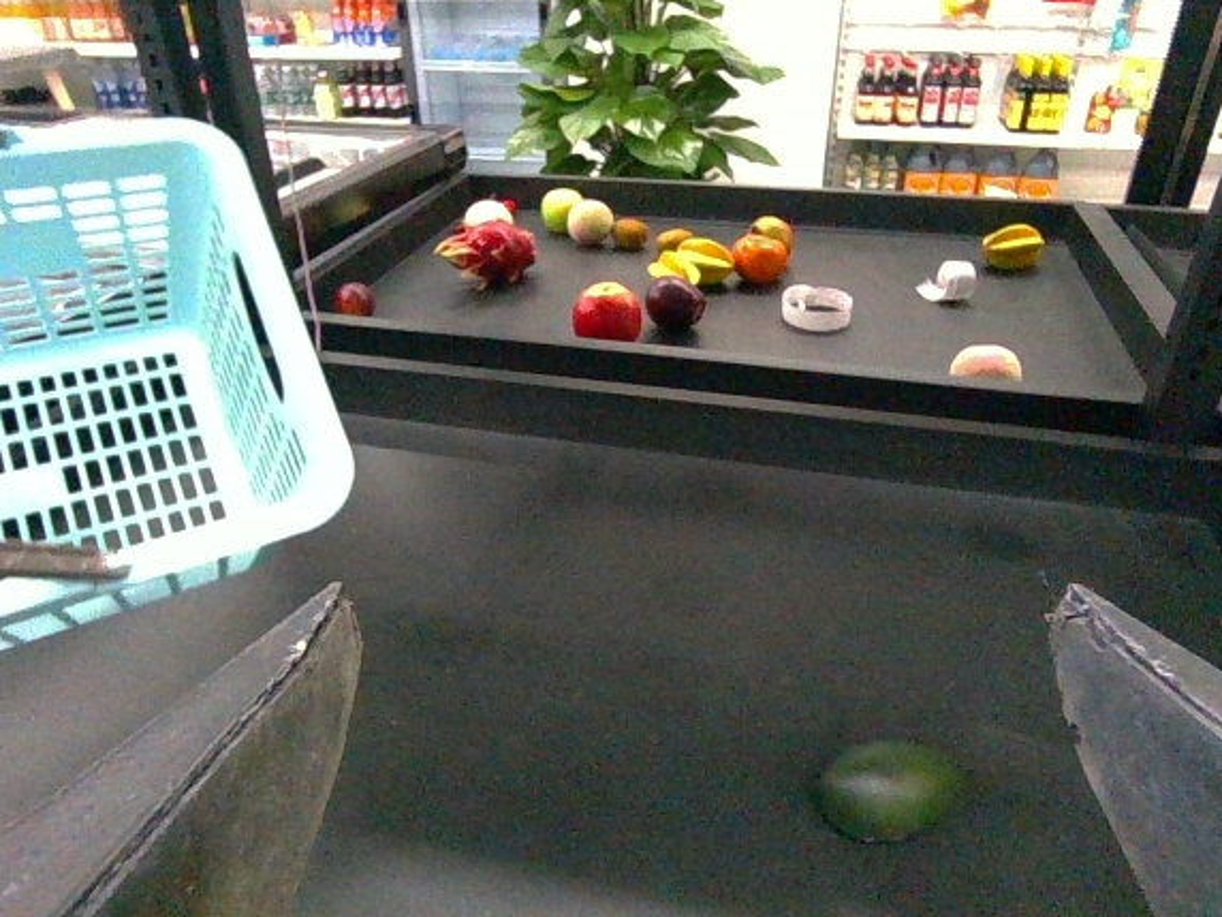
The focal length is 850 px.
<question>If you crop this photo from the top edge downward, is the green fruit at pixel (887, 789) the last of the two to be cut away, compared with the red apple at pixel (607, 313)?</question>
<answer>yes</answer>
<question>Relative to the basket at pixel (133, 405), is steering to the right a move away from or toward it?</question>
<answer>away from</answer>
<question>Would the red apple need a longer hook than the green fruit at pixel (887, 789) to pull it in to the camera?</question>
<answer>yes</answer>
<question>To stop the red apple from being pushed sideways into the green fruit at pixel (887, 789), which side of the red apple should a stopper go on, right or left, as the camera sees it?</question>
<answer>right</answer>
<question>If the red apple is ranked as more distant from the camera than the green fruit at pixel (887, 789), is that ranking correct or wrong?</question>
<answer>correct</answer>
<question>Where should a text box go to avoid covering the basket at pixel (133, 405), left or right?</question>
<answer>right</answer>
